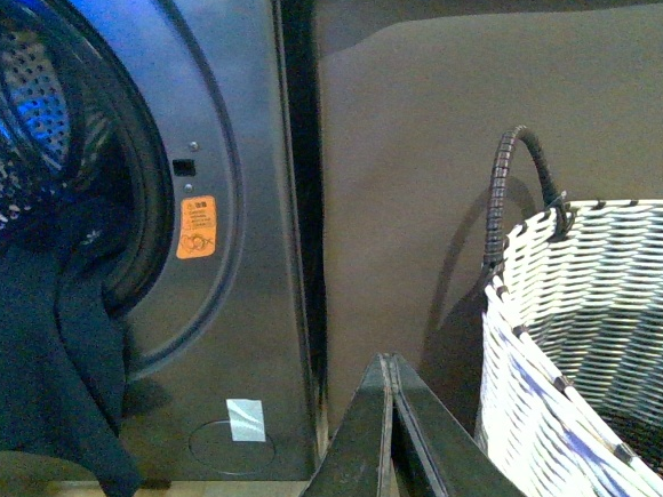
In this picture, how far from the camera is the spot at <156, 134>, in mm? 383
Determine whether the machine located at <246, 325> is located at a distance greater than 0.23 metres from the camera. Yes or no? Yes
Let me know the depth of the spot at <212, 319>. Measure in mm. 472
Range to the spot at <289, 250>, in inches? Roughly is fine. 17
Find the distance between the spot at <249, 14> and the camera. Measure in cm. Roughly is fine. 33
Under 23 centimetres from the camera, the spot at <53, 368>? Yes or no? No
